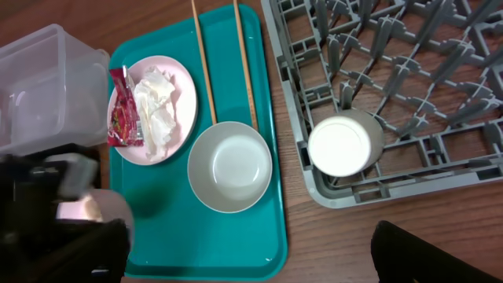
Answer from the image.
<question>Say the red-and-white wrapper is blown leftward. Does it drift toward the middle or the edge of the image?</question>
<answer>the edge</answer>
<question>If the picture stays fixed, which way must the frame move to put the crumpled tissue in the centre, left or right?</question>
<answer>left</answer>
